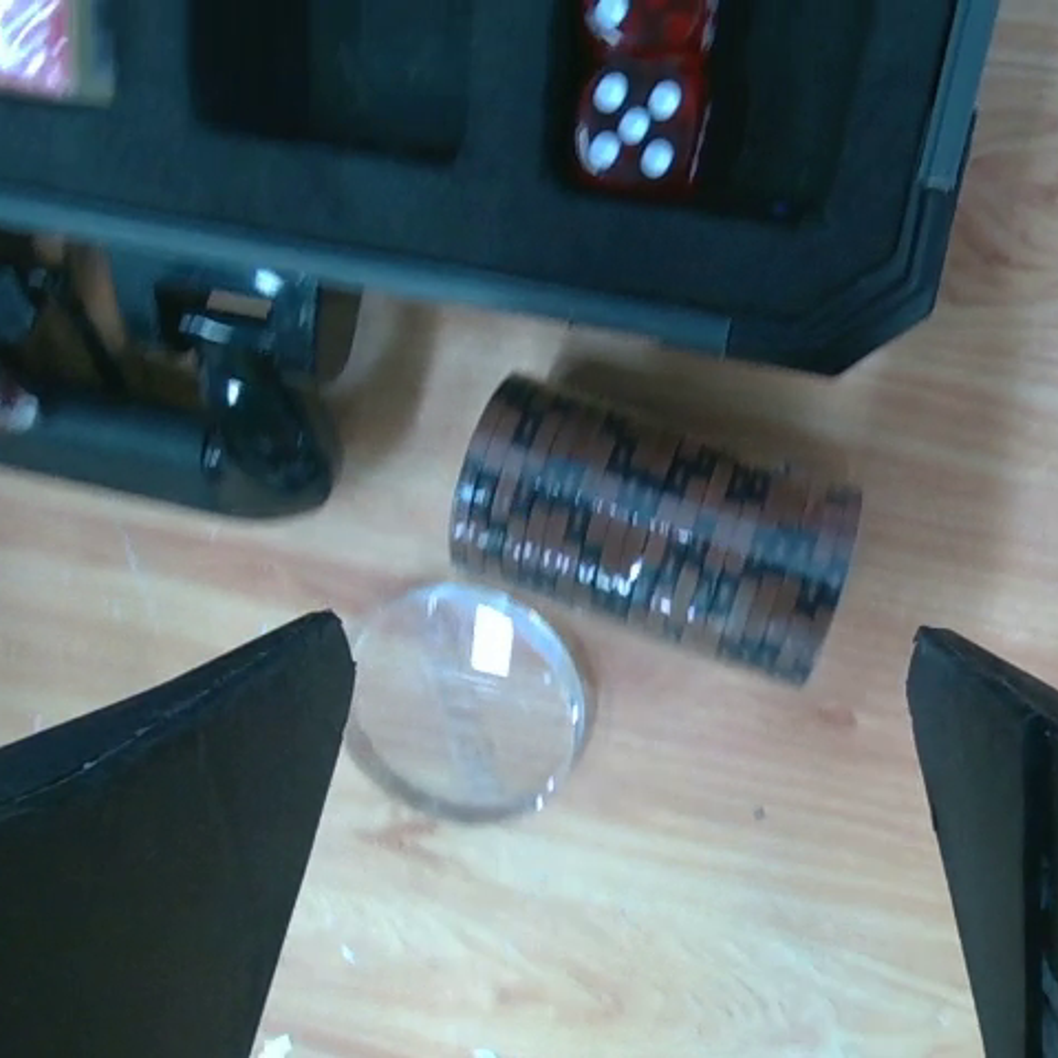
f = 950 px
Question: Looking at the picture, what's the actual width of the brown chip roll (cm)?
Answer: approximately 3.6 centimetres

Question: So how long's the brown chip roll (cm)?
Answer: approximately 7.1 centimetres

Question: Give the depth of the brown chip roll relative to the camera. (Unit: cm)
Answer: approximately 16.9 centimetres

